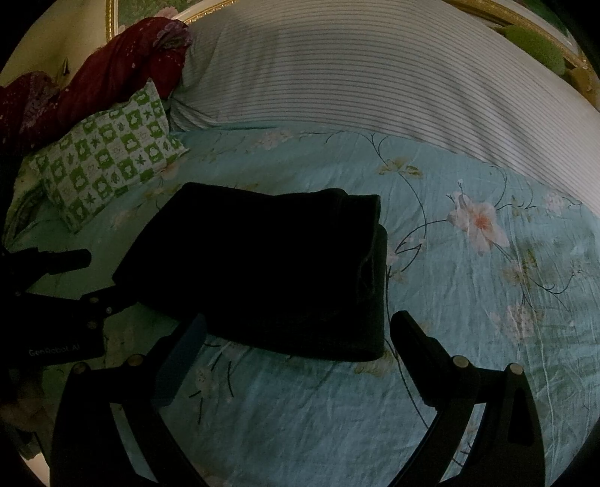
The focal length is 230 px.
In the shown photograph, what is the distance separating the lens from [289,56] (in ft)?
1.035

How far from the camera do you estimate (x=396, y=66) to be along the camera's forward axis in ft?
0.869

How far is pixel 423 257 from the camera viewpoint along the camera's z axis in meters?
0.216

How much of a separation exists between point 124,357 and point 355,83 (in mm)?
489

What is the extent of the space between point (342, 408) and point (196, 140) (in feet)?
1.856

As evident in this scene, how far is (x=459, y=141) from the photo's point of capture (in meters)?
0.303

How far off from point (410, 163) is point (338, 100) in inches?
6.84

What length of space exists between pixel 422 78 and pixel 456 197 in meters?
0.205

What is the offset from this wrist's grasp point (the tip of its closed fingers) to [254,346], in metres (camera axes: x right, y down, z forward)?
(-0.035, 0.041, 0.036)

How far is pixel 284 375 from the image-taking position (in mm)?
148

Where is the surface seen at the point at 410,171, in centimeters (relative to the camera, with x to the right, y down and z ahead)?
(16.3, -10.9, 29.4)

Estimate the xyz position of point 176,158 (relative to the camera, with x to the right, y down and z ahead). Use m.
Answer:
(-0.271, -0.195, 0.432)

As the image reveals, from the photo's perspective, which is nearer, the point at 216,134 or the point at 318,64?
the point at 318,64

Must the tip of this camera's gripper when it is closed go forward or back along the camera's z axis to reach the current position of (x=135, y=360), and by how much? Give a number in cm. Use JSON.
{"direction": "back", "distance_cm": 6.8}

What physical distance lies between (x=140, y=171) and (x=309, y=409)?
50.5 centimetres

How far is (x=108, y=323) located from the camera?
0.570 ft

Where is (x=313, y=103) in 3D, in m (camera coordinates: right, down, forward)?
(0.027, -0.267, 0.369)

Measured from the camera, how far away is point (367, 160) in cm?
31.5

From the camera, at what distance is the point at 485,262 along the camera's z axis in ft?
0.663

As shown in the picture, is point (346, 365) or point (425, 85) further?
point (425, 85)

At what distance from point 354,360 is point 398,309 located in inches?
2.36

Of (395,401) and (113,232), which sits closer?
(395,401)

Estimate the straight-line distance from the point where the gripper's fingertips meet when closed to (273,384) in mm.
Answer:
66

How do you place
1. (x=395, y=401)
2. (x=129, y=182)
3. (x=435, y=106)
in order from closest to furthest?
1. (x=395, y=401)
2. (x=435, y=106)
3. (x=129, y=182)

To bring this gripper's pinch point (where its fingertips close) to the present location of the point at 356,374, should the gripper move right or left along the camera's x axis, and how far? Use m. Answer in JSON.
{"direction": "right", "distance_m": 0.041}

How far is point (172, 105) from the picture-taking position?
1.634 ft

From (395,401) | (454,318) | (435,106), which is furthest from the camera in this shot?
(435,106)
